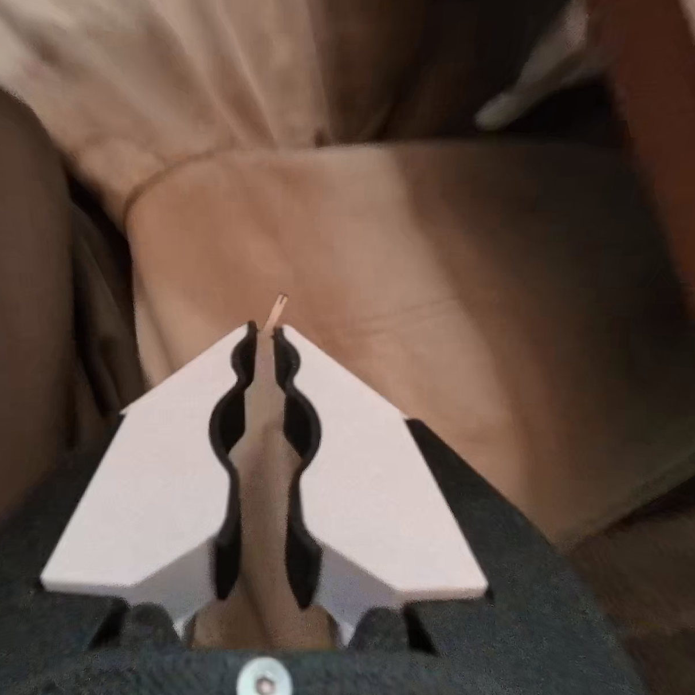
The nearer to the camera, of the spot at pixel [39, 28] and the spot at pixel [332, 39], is the spot at pixel [39, 28].
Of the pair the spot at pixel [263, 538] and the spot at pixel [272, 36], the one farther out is the spot at pixel [272, 36].
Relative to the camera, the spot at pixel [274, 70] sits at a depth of 23.0 cm.
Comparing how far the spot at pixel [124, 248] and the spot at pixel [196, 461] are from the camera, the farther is the spot at pixel [124, 248].
